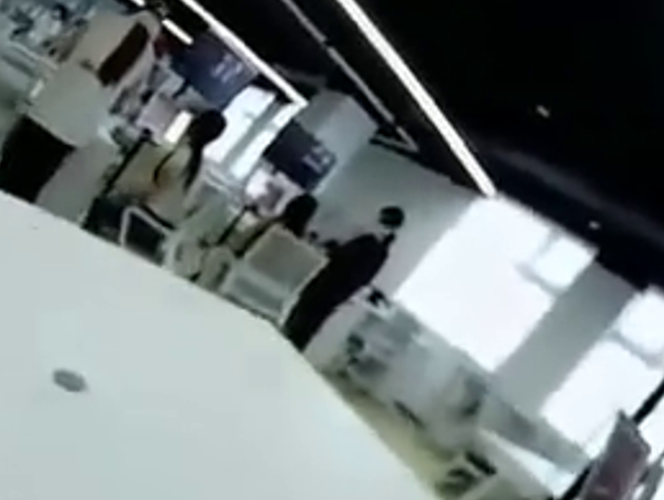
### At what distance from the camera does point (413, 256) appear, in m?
5.582 m.

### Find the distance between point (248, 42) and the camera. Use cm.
601.2 cm.

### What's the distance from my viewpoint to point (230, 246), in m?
3.386 m.

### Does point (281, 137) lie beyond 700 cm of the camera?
No.

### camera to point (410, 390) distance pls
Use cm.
459.1 cm.

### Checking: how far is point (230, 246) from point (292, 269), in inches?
17.7 in.

